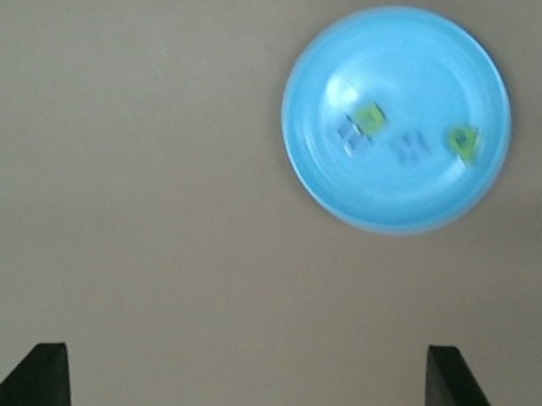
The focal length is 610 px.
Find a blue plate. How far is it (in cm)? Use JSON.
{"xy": [397, 108], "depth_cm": 56.1}
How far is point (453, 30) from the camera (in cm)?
52.7
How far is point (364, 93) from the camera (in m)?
0.56
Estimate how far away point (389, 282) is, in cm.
58.6
